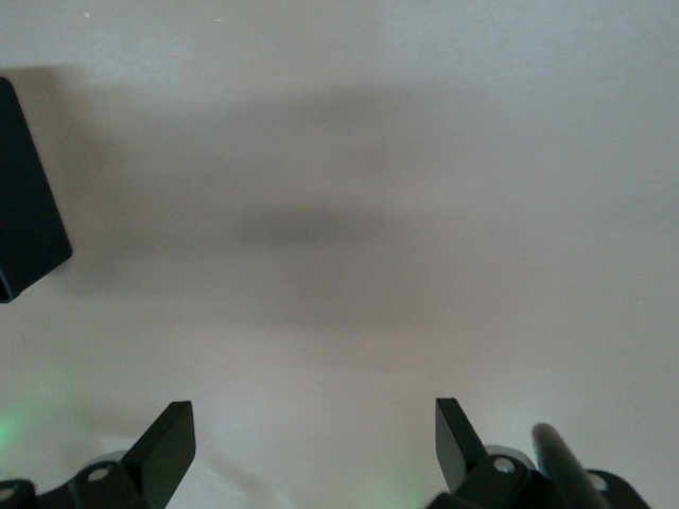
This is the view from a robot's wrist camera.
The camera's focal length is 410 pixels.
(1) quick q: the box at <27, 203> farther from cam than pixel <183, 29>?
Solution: Yes
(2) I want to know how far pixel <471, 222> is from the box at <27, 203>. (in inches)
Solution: Estimated: 20.0 inches.
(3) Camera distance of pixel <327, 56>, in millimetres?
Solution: It's about 381 millimetres away.
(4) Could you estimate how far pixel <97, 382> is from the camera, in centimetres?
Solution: 65.7 centimetres from the camera.
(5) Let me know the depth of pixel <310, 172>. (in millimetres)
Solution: The depth is 432 millimetres.
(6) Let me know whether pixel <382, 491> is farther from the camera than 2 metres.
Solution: No
